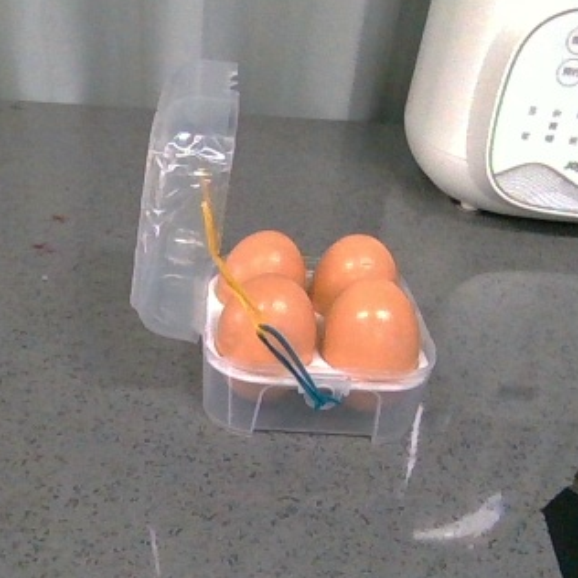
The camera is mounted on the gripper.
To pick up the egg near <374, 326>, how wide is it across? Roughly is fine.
4cm
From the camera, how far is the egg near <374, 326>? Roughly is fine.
Somewhere near 30cm.
